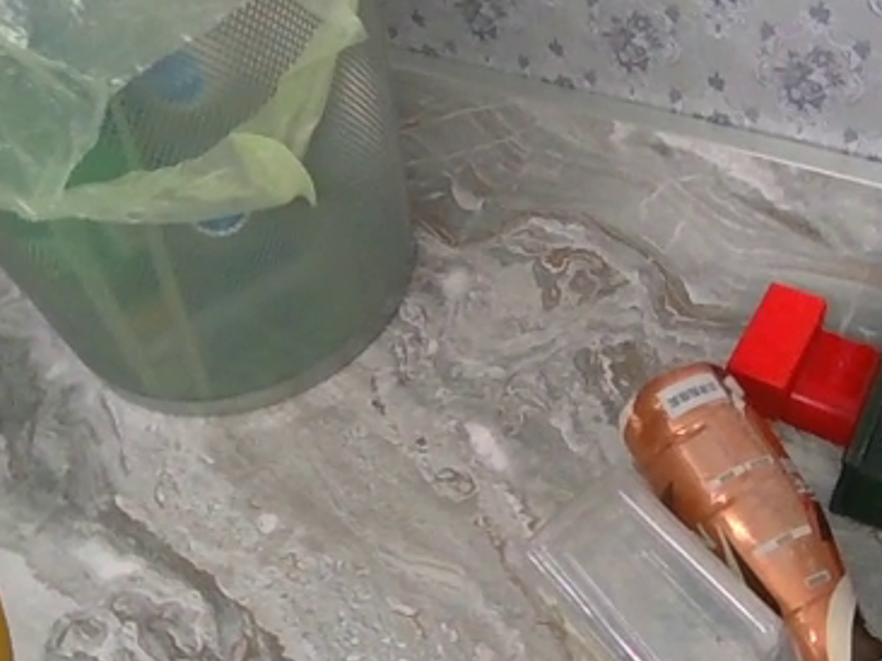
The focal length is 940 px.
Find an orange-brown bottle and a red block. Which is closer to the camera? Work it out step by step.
Orange-brown bottle: at (704, 449), depth ≈ 38.8 cm
Red block: at (806, 377), depth ≈ 44.9 cm
Compare the depths: 38.8 < 44.9
Closer to the camera: orange-brown bottle
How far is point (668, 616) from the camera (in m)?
0.345
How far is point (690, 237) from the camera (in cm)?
55.0
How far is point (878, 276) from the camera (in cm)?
51.1
